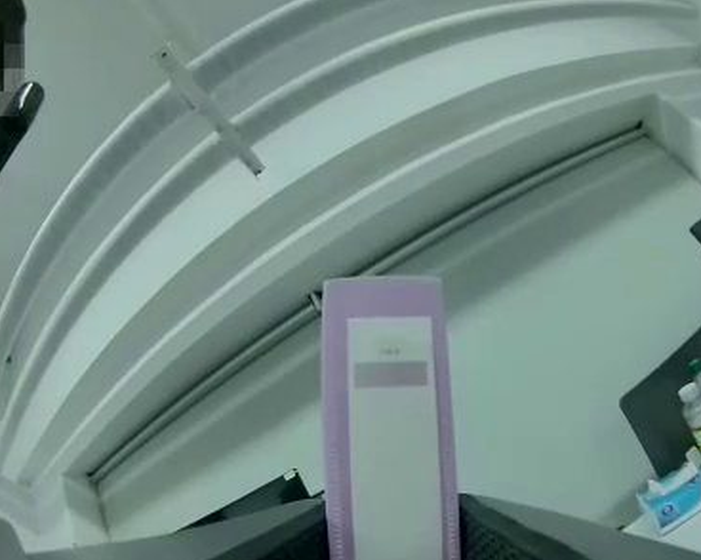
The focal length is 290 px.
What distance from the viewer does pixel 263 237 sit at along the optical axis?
42.03 inches

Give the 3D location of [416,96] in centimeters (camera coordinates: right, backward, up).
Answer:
(21.0, -98.8, 67.3)

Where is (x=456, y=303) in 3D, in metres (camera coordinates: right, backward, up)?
(0.343, -0.900, -0.069)

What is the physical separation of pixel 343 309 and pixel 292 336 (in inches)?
40.26

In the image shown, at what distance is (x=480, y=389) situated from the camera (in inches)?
29.28

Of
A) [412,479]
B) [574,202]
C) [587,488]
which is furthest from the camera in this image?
[574,202]

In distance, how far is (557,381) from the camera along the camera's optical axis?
0.668 m

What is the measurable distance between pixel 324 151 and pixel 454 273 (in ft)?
1.968

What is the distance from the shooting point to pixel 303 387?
0.967 meters

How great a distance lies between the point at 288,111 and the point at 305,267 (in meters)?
0.466

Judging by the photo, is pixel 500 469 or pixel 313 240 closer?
pixel 500 469

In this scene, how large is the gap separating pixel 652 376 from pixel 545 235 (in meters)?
0.637

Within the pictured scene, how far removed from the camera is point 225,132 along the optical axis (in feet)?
2.501

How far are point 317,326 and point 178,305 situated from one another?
563mm

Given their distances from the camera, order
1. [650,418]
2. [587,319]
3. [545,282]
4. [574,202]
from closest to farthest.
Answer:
1. [650,418]
2. [587,319]
3. [545,282]
4. [574,202]

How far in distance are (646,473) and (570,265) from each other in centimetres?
71.5

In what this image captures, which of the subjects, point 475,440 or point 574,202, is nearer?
point 475,440

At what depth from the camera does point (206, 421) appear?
106.8cm

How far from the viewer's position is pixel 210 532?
0.058m

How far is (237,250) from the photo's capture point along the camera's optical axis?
3.464ft

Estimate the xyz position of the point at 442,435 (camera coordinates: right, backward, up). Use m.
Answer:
(0.029, -0.079, -0.049)

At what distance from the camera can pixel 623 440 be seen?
1.657 ft

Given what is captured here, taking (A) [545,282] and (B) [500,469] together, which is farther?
(A) [545,282]
